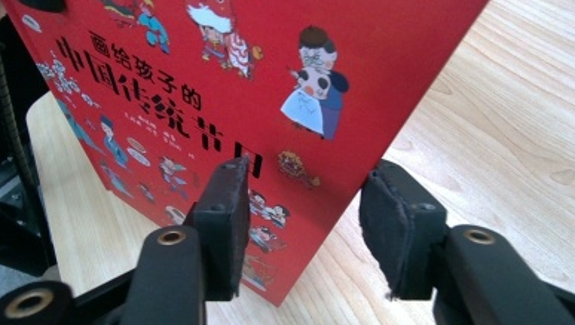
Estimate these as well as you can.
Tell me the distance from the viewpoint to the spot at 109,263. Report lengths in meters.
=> 0.320
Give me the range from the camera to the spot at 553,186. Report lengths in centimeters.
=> 24.0
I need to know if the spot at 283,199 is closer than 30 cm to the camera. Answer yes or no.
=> Yes.
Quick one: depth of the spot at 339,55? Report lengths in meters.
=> 0.066
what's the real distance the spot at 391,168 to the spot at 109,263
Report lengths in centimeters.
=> 32.8
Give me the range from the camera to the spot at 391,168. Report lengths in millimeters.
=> 88
